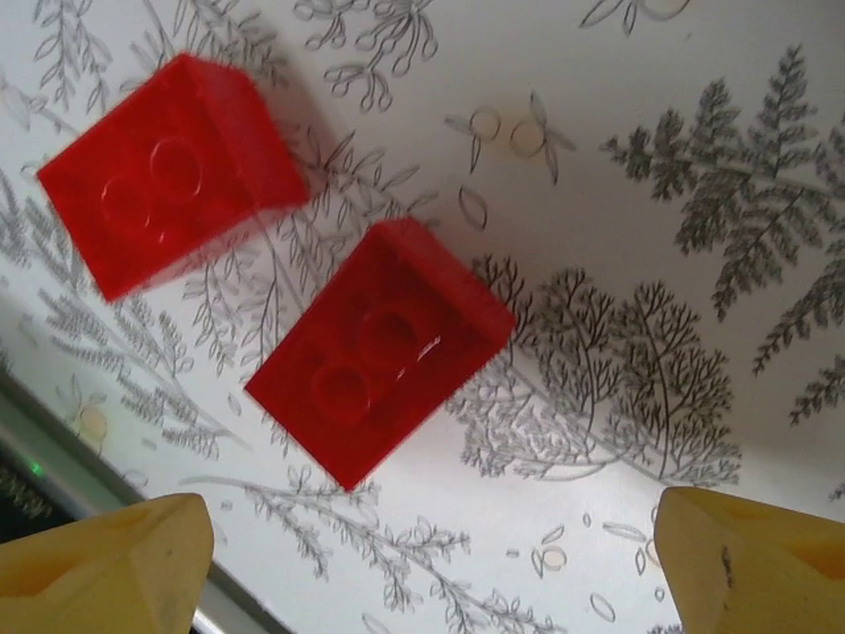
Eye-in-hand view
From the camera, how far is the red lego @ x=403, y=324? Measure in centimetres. 9.5
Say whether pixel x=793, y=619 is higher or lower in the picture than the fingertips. lower
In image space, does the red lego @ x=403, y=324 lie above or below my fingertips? above
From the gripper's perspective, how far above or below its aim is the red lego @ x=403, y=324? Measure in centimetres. up: 3.0
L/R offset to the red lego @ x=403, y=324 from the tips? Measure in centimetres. left: 0.5
